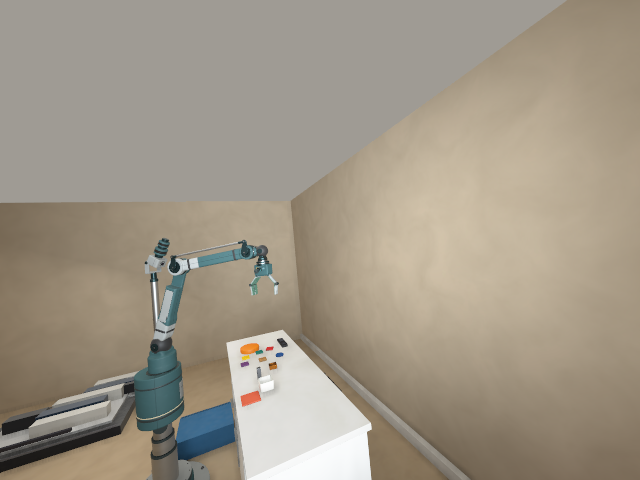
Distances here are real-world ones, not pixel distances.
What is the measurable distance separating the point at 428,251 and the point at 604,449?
119.6 cm

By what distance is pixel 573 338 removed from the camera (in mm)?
1106

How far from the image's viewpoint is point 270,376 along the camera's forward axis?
149.1 cm

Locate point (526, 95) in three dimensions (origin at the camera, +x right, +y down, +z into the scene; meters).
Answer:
(1.024, -0.716, 1.200)

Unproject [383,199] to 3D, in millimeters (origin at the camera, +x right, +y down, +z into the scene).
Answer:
(587, -375, 2240)

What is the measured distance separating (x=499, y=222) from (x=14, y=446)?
14.167 ft

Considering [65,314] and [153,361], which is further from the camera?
[65,314]

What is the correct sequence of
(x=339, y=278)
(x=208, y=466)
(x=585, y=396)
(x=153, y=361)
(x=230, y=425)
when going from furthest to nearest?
(x=339, y=278)
(x=230, y=425)
(x=208, y=466)
(x=153, y=361)
(x=585, y=396)

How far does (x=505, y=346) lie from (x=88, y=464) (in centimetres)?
349.7

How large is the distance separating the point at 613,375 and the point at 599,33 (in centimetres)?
139.0

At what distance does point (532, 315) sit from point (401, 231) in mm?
1016

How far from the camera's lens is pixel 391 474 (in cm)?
180.4

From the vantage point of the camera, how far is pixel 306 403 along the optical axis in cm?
126.4

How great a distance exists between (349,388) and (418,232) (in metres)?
2.165

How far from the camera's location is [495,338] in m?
1.419

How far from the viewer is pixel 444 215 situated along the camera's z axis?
1669mm

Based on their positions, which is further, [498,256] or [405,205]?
[405,205]

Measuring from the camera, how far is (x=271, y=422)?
3.766 feet

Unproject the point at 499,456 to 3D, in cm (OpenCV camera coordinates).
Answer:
(107.3, 129.4, 144.7)

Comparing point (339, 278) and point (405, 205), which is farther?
point (339, 278)

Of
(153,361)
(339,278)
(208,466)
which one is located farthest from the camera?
(339,278)

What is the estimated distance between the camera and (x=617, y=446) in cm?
100.5

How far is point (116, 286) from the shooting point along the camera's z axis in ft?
11.847
